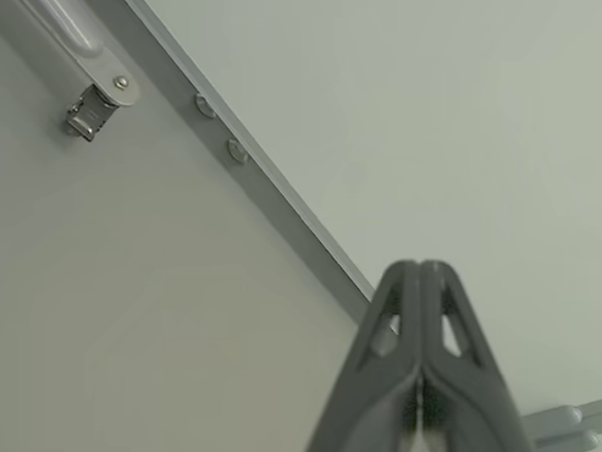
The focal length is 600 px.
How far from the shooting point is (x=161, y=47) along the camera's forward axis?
795mm

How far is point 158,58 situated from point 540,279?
1.937 ft

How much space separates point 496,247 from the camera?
77.1 centimetres

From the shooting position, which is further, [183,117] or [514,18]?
[183,117]

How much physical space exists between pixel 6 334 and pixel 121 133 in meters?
0.296

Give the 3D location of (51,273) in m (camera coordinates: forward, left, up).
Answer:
(0.617, 0.237, -0.047)

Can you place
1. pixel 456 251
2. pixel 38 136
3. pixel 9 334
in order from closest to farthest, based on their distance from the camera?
pixel 9 334, pixel 38 136, pixel 456 251

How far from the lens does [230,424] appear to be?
0.687 meters

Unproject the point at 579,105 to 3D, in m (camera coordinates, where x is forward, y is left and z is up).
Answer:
(0.645, -0.312, 0.138)

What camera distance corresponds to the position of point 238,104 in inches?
31.23

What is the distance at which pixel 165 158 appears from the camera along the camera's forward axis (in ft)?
2.643

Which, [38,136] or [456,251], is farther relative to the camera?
[456,251]

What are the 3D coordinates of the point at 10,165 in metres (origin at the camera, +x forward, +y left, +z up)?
(0.638, 0.279, 0.057)

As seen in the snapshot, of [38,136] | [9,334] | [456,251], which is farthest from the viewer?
[456,251]

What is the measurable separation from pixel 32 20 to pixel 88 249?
278mm

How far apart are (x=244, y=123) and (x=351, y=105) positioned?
0.147 meters

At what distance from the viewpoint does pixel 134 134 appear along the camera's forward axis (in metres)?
0.785

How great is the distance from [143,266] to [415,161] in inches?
13.62

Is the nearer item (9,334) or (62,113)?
(9,334)

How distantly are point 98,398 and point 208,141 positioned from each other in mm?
414

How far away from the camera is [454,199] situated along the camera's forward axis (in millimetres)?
757

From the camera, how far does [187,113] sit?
2.884 ft

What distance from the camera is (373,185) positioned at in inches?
30.96
